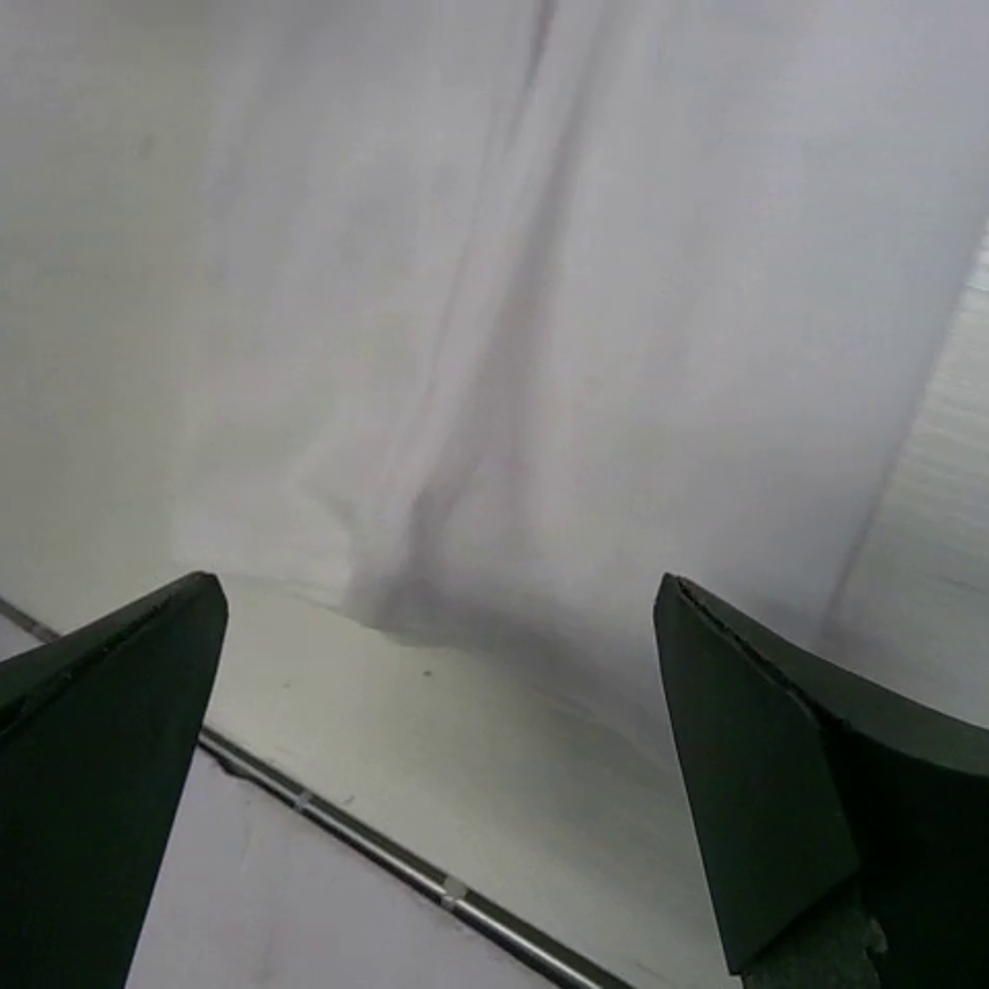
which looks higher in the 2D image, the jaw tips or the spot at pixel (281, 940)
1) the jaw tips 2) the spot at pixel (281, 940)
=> 1
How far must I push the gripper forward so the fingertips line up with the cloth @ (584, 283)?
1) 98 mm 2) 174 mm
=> 1
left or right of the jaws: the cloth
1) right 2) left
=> 1
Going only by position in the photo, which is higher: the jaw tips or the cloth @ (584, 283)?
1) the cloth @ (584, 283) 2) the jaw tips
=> 1
